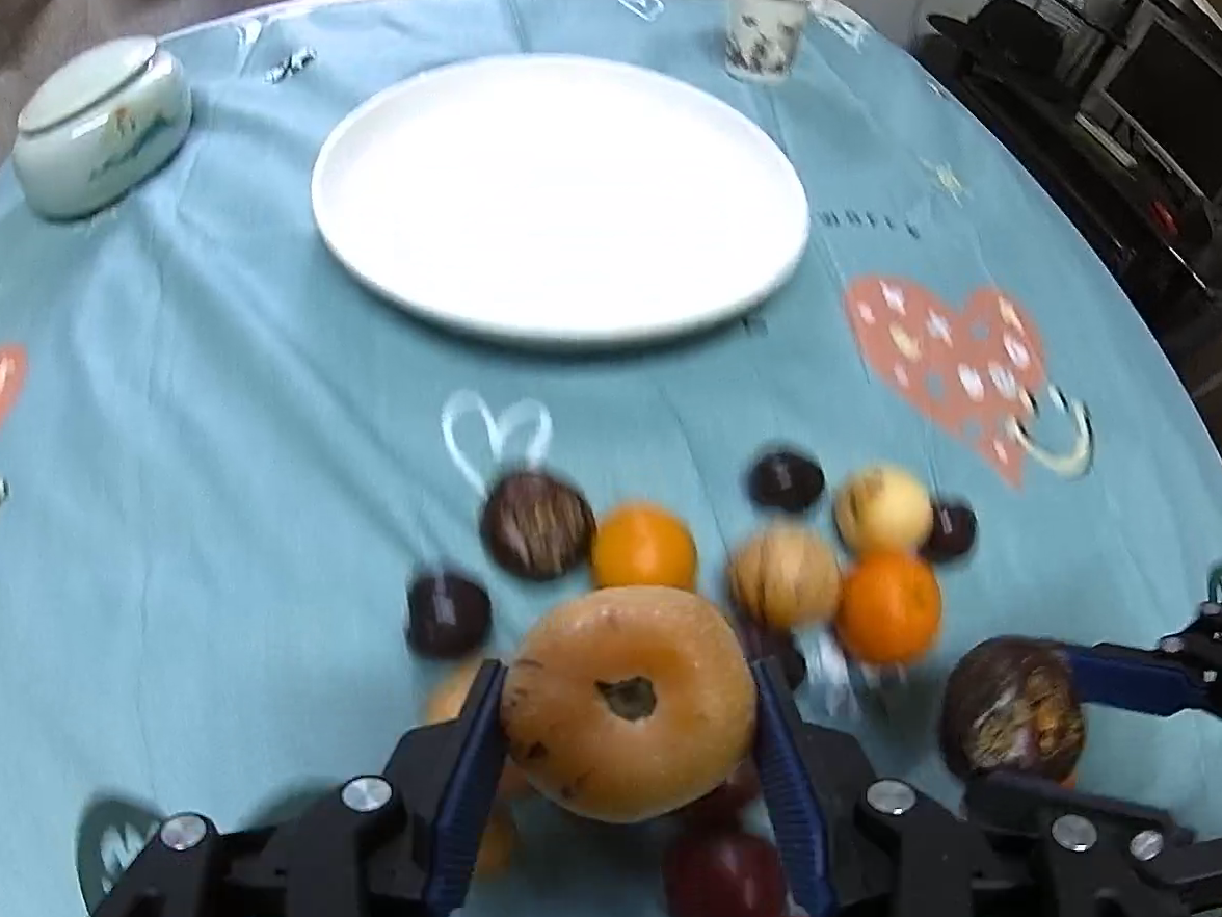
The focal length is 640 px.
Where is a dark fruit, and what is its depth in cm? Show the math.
Location: (450, 613)
Edges: (448, 572), (448, 657)
Apparent span = 657 - 572 = 85 px
Actual span ≈ 2.7 cm
Distance from the camera = focal length × actual span / apparent span = 640 × 2.7 / 85 = 20.3 cm
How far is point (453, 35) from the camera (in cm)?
39.0
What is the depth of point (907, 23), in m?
0.97
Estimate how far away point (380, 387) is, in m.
0.24
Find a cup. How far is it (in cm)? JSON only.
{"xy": [768, 12], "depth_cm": 36.4}
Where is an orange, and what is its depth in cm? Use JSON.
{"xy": [888, 613], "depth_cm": 21.0}
